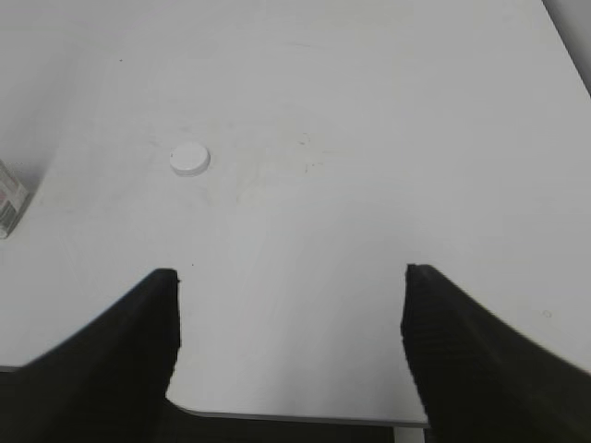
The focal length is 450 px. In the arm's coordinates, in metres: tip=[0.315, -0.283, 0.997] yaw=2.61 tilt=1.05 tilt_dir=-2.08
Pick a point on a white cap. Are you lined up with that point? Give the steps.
White cap: at (189, 159)
Spot straight below the gripper: (299, 439)
Error right in the image ≈ -0.104 m
Error up in the image ≈ 0.254 m
Image right, in the arm's axes = (cos(yaw), sin(yaw)) = (cos(2.61), sin(2.61)) = (-0.862, 0.507)
Image up, in the arm's axes = (-sin(yaw), cos(yaw)) = (-0.507, -0.862)
Move = error right × image right + error up × image up = -0.104 × (-0.862, 0.507) + 0.254 × (-0.507, -0.862) = (-0.039, -0.272) m
Goal = tip + move = (0.315, -0.283) + (-0.039, -0.272) = (0.276, -0.555) m
Length of the move = √((-0.039)² + (-0.272)²) = 0.275 m
Lined up (within 0.02 m)? 0.275 ≥ 0.02, so no
